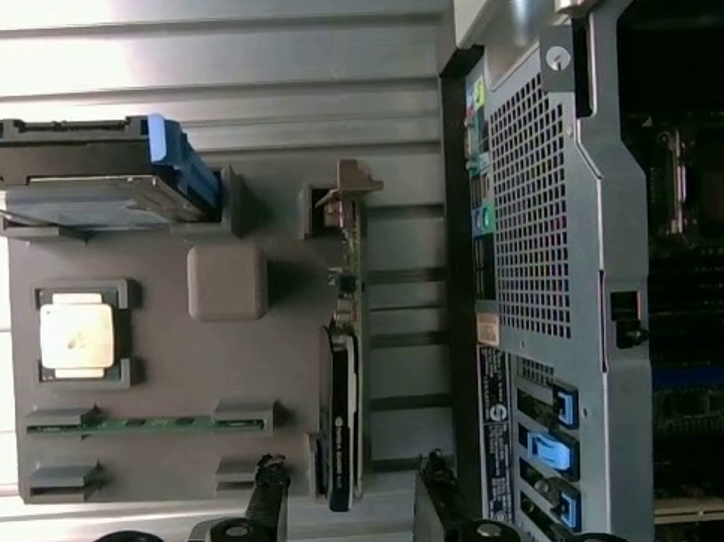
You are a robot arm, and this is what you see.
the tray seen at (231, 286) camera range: 22 centimetres.
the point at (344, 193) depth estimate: 26 centimetres.
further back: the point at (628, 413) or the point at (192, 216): The point at (192, 216).
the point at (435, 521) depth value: 12 centimetres.
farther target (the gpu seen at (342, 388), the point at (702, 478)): The point at (702, 478).
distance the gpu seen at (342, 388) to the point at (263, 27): 23 centimetres.
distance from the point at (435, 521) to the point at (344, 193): 16 centimetres.
